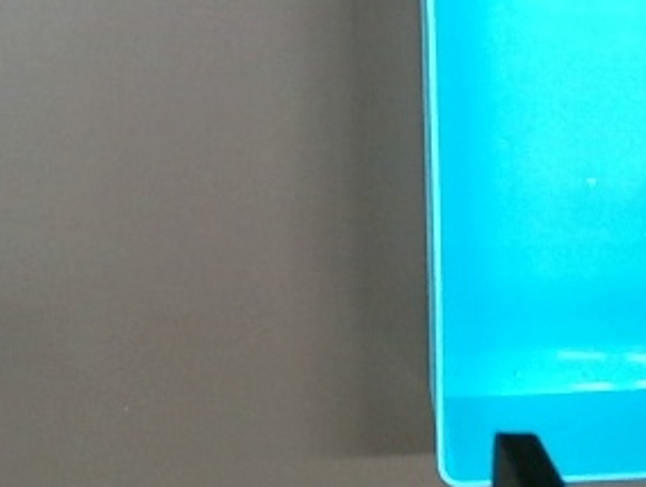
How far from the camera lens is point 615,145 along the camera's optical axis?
0.596 meters

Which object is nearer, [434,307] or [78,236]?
[434,307]

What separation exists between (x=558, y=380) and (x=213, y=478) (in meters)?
0.255

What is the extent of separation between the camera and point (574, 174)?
0.601 meters

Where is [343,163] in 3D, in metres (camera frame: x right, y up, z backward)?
(0.014, 0.055, -0.598)

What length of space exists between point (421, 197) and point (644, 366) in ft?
0.655

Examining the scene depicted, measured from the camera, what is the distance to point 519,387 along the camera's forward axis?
64.1cm

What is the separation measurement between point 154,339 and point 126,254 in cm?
6.3

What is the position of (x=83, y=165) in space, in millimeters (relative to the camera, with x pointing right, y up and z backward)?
(-163, 53, -596)

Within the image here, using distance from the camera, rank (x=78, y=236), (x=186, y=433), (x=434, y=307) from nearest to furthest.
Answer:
1. (x=434, y=307)
2. (x=78, y=236)
3. (x=186, y=433)

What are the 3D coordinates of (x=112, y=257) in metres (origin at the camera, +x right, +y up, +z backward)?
(-0.145, -0.009, -0.613)

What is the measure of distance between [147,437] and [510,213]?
30.1 cm

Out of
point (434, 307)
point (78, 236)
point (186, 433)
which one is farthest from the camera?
point (186, 433)

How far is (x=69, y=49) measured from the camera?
22.61 inches

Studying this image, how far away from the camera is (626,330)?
63.1 cm

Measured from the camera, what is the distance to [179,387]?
25.18 inches

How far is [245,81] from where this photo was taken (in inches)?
22.92

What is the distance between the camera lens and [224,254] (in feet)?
2.015

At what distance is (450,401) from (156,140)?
27.4 cm

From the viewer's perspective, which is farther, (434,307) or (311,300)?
(311,300)

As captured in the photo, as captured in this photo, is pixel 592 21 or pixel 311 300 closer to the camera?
pixel 592 21

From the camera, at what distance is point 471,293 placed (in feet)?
2.040

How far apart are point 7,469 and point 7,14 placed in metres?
0.325
